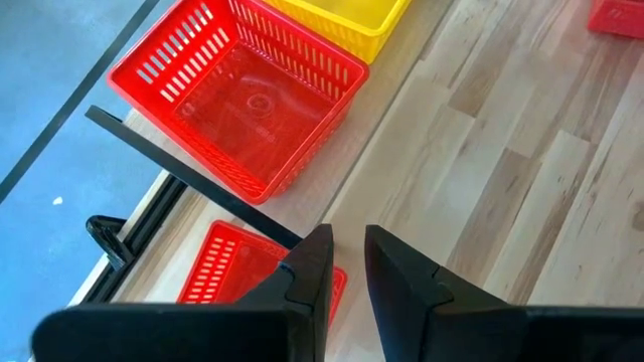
Query: Work out how far the point at [67, 15] is from the camera's viewpoint. No need to be exact. Use a full sentence.
Result: Measured from the camera, the point at [67, 15] is 67 inches away.
Query: How far off is the point at [546, 175] from whoever took this picture? No need to be exact. Use a full sentence.
Result: Relative to the camera, the point at [546, 175] sits at a depth of 15 inches.
Query: camera distance: the point at [64, 35] less than the point at [609, 197]?
Result: Nope
Query: The point at [488, 100] — depth? No need to be exact. Use a full sentence.
Result: In camera coordinates, the point at [488, 100] has a depth of 16 inches.
Query: How far from the camera would you say the point at [504, 276] is? No need to be exact. Use a full sentence.
Result: The range from the camera to the point at [504, 276] is 14 inches.
